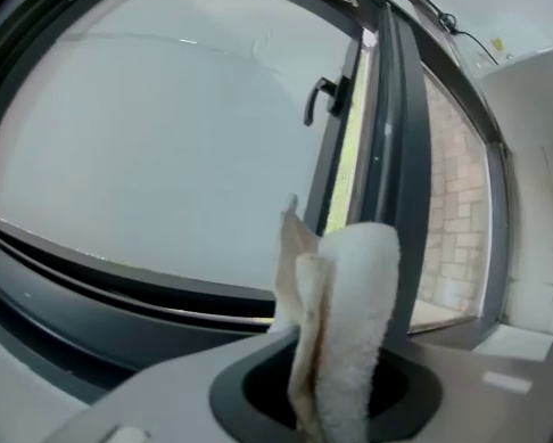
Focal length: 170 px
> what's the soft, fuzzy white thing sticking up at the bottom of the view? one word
Cloth
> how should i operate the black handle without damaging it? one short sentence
Turn it gently and don't force it if it resists.
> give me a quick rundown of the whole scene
A wrist or gripper camera is looking at a dark-framed window with a black handle, and the view is strongly curved by the lens. A white fuzzy cloth sticks up in front of a dark opening in the grey gripper at the bottom. On the right, a paved or brick-like surface shows through another pane, with pale walls around it.
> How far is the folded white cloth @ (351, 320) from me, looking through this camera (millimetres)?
63 mm.
